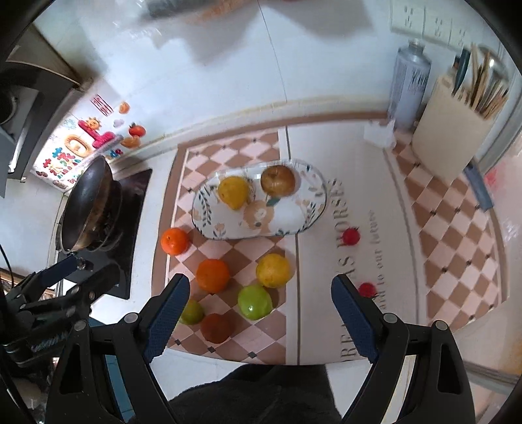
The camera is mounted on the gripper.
I'm curious how wide the green fruit at pixel (254, 301) is. A rough figure will do.
=> 2 in
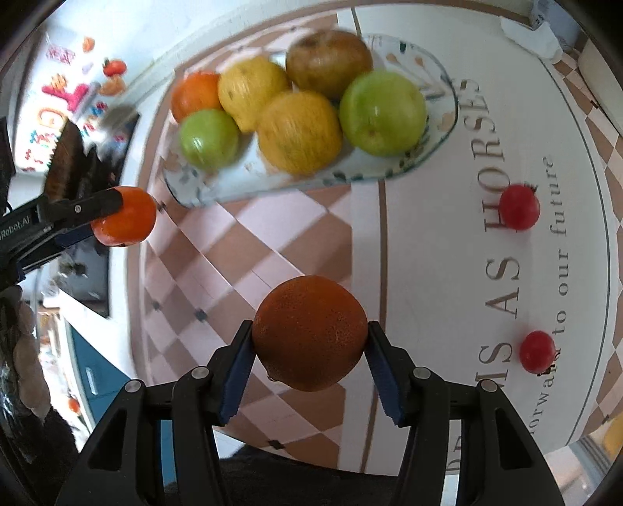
I'm curious how wide the brown fruit at pixel (310, 327) is. A rough figure will do.
=> 2 in
